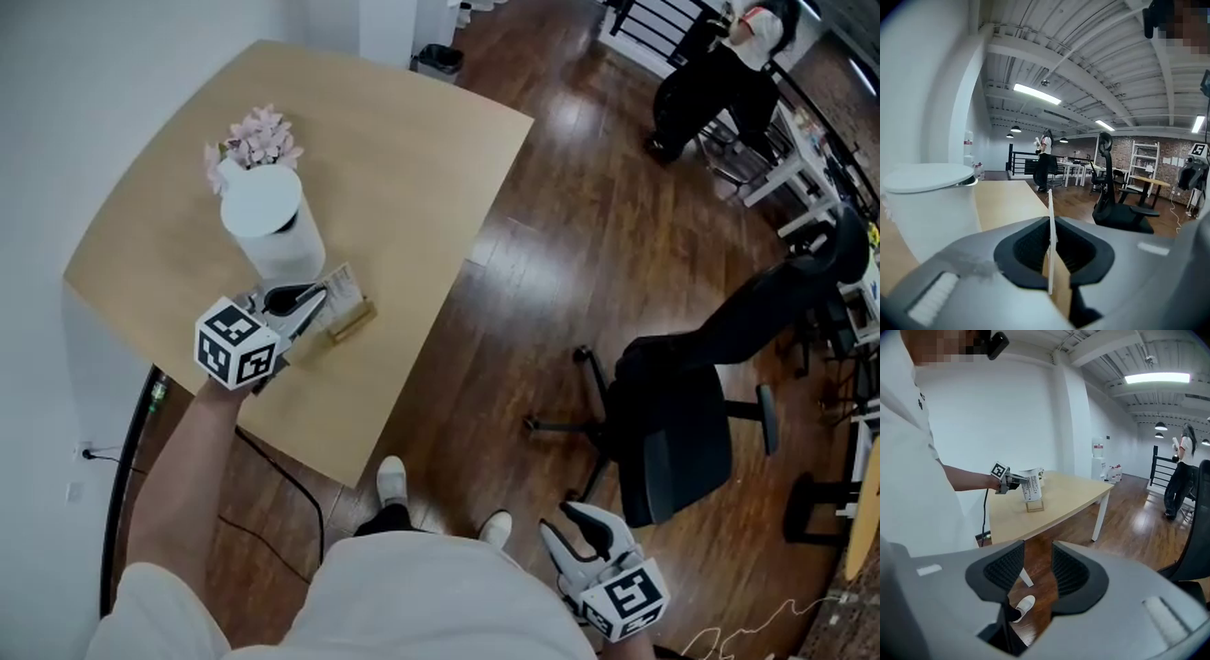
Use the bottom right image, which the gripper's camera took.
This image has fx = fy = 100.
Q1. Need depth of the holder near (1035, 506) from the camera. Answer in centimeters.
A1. ~55 cm

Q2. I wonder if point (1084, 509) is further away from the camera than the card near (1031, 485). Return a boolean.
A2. true

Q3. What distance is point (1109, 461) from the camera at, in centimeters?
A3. ~253 cm

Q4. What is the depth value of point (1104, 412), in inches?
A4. ~75 in

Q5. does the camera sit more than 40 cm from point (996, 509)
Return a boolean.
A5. true

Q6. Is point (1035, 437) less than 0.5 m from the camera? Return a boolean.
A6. false

